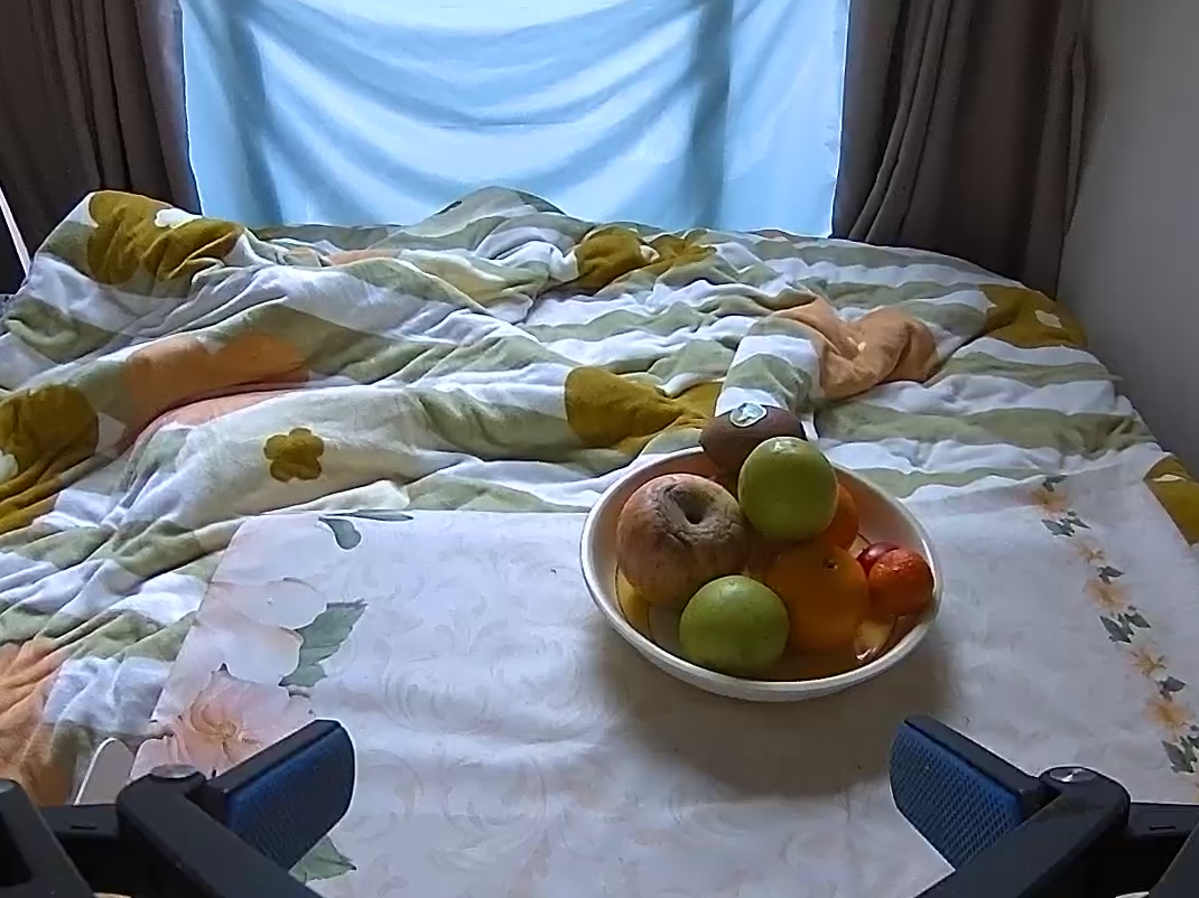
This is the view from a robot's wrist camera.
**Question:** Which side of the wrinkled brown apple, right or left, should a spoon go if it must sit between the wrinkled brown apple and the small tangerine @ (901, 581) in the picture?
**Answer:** Right

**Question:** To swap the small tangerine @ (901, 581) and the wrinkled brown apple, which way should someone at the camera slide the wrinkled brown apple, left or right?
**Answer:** Right

